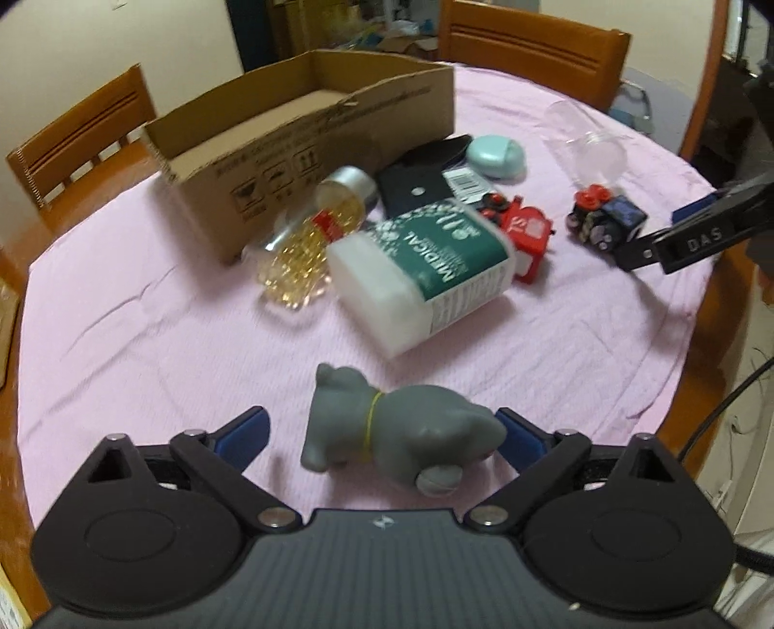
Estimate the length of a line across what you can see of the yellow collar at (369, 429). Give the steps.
Physical span ~ 2.7 cm
Opposite edges: (364, 459), (377, 390)
Span in the image = sqrt((377 - 364)**2 + (459 - 390)**2) = 70 px
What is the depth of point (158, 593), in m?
0.034
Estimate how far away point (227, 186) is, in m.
0.195
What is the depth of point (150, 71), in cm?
122.1
